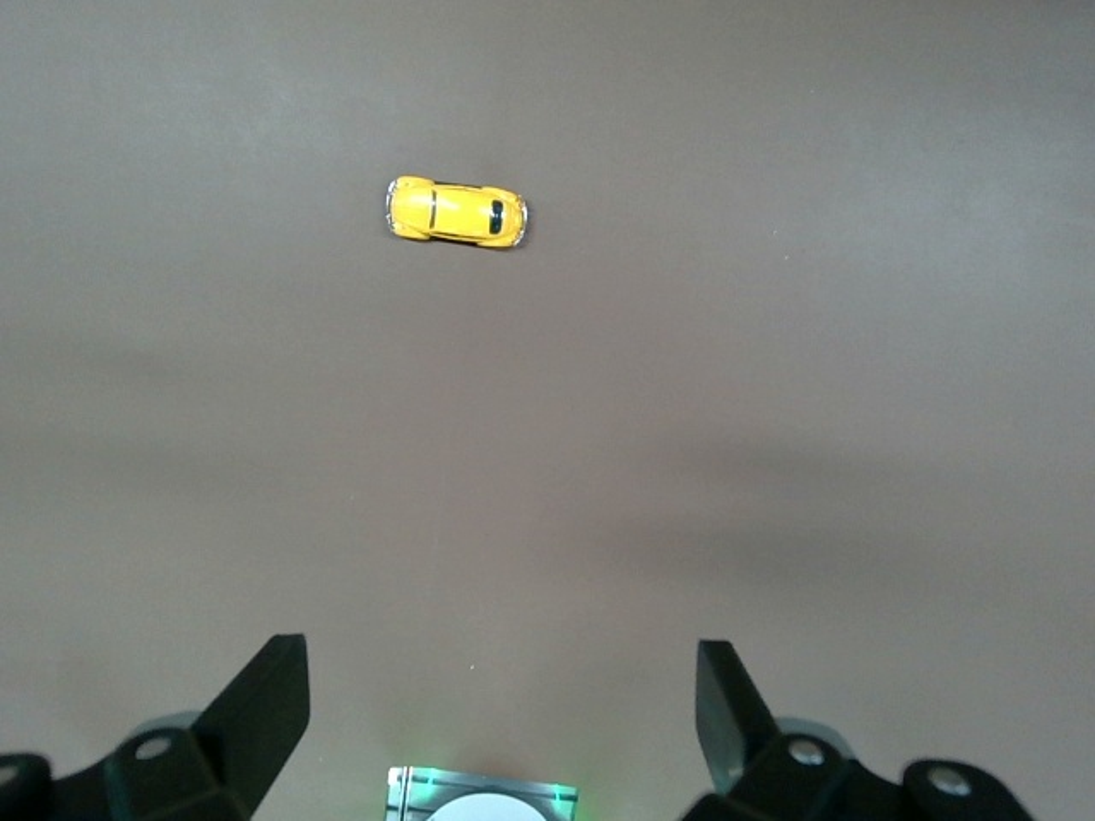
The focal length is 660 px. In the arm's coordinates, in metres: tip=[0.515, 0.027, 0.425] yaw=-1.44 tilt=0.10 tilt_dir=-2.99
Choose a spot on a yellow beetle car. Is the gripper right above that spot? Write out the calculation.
Yellow beetle car: at (454, 212)
Where the gripper would land: (533, 377)
Error right in the image ≈ -0.060 m
Error up in the image ≈ 0.137 m
Image right, in the arm's axes = (cos(yaw), sin(yaw)) = (cos(-1.44), sin(-1.44)) = (0.130, -0.991)
Image up, in the arm's axes = (-sin(yaw), cos(yaw)) = (0.991, 0.130)
Move = error right × image right + error up × image up = -0.060 × (0.130, -0.991) + 0.137 × (0.991, 0.130) = (0.128, 0.077) m
New position = tip + move = (0.515, 0.027) + (0.128, 0.077) = (0.643, 0.104) m
Distance to move = √(0.128² + 0.077²) = 0.149 m
Lined up (within 0.02 m)? 0.149 ≥ 0.02, so no
